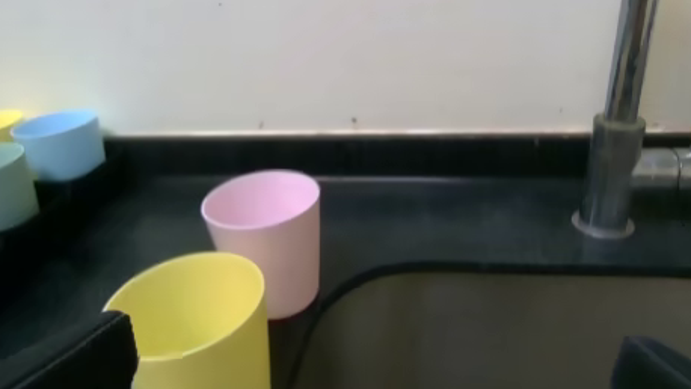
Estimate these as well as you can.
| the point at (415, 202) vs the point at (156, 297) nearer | the point at (156, 297) |
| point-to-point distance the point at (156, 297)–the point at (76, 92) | 37 cm |
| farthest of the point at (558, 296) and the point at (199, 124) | the point at (199, 124) |
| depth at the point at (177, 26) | 48 cm |
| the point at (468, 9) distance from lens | 43 cm |
